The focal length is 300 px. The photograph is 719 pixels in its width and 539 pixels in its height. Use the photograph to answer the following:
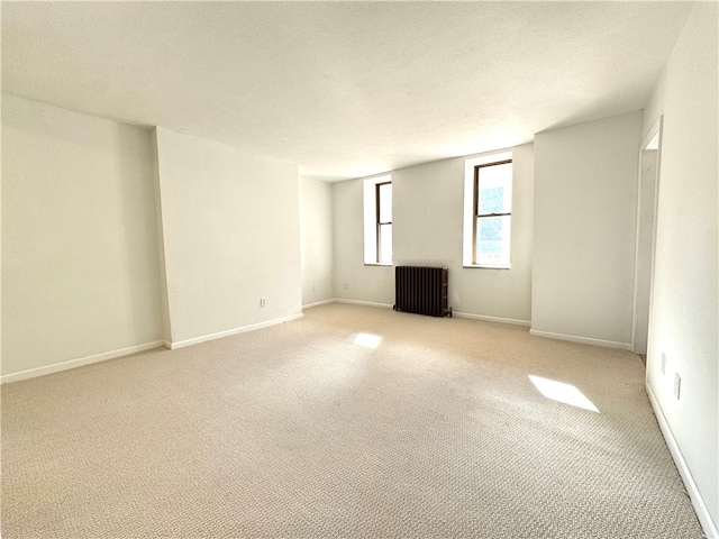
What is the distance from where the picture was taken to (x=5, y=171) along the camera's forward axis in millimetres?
2637

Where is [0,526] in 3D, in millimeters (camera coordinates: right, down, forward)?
(-1495, 1069, 1253)

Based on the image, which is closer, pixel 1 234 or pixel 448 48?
pixel 448 48

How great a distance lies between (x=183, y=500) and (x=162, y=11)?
2549 millimetres

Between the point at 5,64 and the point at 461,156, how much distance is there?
4814 mm

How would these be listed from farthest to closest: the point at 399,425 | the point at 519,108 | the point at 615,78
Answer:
the point at 519,108 > the point at 615,78 > the point at 399,425

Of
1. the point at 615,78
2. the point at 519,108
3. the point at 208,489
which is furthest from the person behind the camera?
the point at 519,108

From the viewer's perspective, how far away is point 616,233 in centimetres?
324

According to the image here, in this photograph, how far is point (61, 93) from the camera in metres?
2.62

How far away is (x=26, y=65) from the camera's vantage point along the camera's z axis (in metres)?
2.20

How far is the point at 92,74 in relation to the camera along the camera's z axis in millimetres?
2322

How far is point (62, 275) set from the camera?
9.68 ft

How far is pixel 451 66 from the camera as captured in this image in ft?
7.32

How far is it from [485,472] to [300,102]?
3.11 meters

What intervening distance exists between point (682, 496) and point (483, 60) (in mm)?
2718

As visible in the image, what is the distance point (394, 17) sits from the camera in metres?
1.75

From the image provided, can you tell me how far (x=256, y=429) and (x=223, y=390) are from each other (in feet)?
2.38

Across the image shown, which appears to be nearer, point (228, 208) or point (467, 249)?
point (228, 208)

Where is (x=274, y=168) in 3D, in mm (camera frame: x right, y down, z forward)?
(-1285, -1523, 4555)

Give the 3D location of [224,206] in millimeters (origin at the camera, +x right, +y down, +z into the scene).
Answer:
(-1789, -839, 3975)

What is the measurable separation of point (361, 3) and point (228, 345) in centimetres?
350

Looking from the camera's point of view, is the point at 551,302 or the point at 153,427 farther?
the point at 551,302

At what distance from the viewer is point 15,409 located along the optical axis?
2.23 m
